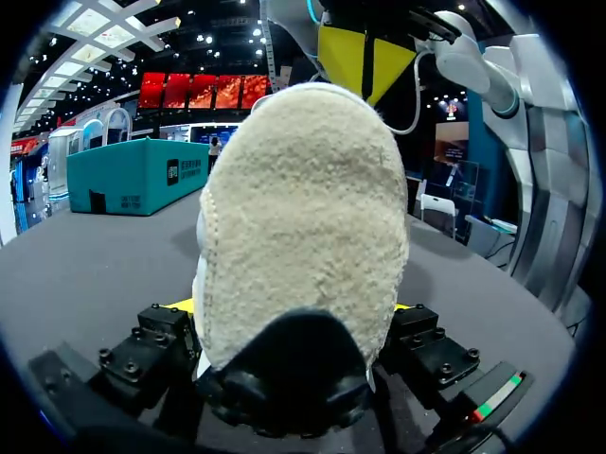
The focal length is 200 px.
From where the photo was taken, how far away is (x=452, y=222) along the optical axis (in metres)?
1.558

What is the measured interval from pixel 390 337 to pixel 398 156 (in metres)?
0.067

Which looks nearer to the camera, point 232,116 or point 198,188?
point 198,188

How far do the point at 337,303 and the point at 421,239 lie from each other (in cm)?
34.0

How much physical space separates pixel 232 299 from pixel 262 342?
14mm

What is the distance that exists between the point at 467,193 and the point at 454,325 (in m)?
2.639

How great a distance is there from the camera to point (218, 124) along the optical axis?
15.643 feet

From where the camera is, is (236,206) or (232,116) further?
(232,116)

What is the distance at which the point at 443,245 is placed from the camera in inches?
11.61

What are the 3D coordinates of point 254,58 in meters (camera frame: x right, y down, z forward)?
(-1.236, -4.917, 4.209)

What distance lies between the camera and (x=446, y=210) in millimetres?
1529

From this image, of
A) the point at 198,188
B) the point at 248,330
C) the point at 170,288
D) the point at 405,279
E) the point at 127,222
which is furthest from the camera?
the point at 198,188

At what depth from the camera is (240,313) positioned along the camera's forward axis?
4.8 centimetres

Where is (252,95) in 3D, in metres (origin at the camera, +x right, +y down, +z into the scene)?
(-1.261, -3.749, 4.727)

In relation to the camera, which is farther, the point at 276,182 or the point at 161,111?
the point at 161,111

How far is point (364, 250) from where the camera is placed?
50mm

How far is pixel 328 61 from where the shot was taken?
62 millimetres

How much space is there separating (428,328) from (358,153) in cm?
7.3

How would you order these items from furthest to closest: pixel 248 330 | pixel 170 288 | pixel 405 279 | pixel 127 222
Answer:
1. pixel 127 222
2. pixel 405 279
3. pixel 170 288
4. pixel 248 330

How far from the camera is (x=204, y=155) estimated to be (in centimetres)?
55.4

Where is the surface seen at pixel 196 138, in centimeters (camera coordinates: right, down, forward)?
(-280.3, -246.5, 472.6)

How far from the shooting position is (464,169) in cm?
207.7

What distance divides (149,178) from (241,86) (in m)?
5.941
